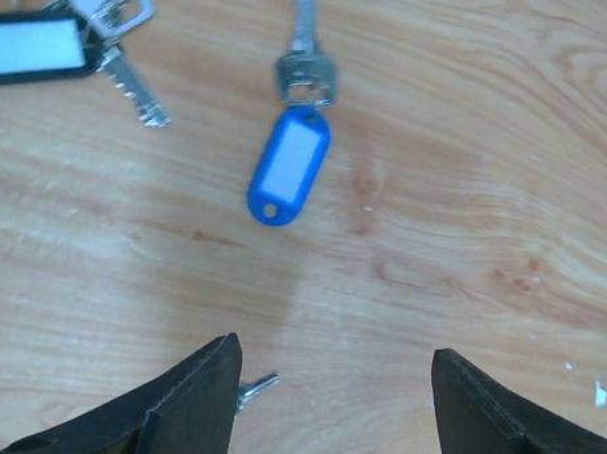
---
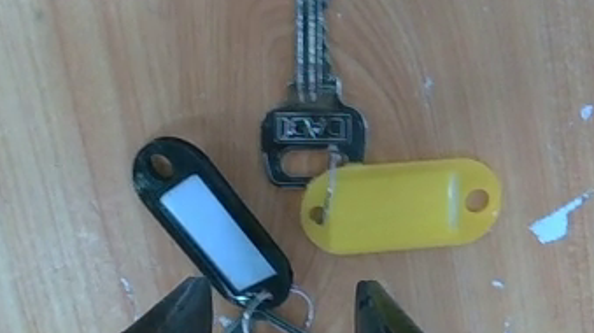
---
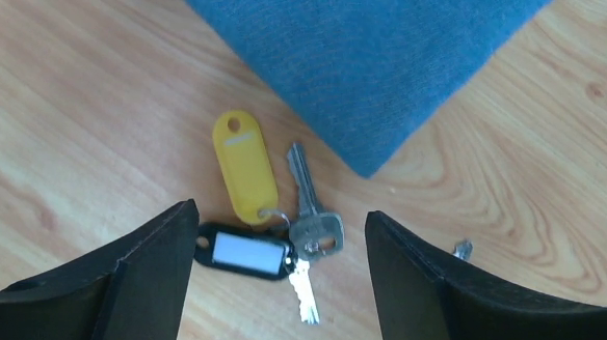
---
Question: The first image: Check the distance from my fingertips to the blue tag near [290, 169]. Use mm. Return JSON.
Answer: {"value_mm": 88}

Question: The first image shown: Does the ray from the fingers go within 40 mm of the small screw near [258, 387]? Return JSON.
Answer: {"value": false}

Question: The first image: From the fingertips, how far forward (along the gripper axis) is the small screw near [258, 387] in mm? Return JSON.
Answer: {"value_mm": 27}

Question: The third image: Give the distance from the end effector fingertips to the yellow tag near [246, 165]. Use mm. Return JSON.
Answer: {"value_mm": 31}

